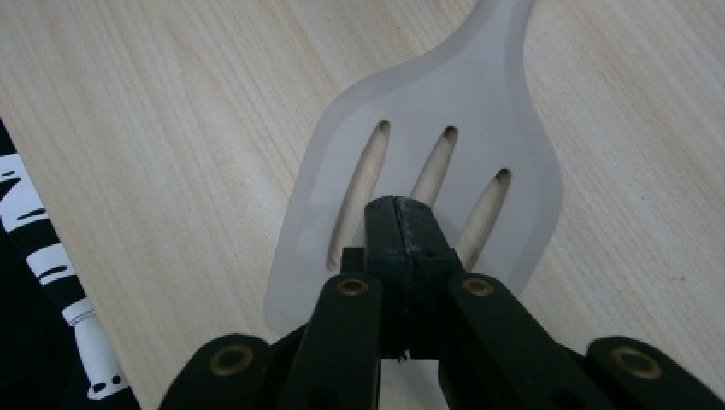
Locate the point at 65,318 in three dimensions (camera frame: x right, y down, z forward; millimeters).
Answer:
(-100, 39, 124)

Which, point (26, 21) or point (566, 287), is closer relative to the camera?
point (566, 287)

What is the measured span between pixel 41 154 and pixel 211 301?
0.259 ft

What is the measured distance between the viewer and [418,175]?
116 mm

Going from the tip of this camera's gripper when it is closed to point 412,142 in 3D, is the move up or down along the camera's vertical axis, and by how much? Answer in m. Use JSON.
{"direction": "up", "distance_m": 0.026}

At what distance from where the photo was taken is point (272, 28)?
124 mm

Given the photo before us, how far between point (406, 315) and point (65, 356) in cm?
12.3

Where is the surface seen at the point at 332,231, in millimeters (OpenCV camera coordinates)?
(-9, 9, 117)

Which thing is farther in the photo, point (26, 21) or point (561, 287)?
point (26, 21)

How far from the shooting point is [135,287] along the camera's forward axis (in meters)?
0.121

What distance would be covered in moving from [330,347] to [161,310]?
0.294 feet

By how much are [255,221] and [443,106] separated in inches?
2.76

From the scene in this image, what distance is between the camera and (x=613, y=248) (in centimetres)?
11.0

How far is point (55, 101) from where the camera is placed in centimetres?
12.8

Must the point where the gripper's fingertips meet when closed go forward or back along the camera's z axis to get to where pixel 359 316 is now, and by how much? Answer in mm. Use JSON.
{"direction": "back", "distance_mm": 51}

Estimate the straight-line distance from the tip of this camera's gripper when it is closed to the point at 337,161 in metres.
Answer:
0.027

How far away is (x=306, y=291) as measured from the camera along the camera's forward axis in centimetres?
11.6

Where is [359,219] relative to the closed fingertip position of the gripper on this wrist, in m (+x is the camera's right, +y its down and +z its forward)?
(-0.009, -0.002, 0.006)

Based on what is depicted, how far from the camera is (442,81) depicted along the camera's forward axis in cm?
11.8

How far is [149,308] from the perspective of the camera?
120 mm

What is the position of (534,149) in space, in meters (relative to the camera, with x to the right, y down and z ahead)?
(0.053, -0.017, 0.114)

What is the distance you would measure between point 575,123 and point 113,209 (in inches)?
5.95

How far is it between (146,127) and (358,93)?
2.85 inches

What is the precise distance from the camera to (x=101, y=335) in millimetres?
123
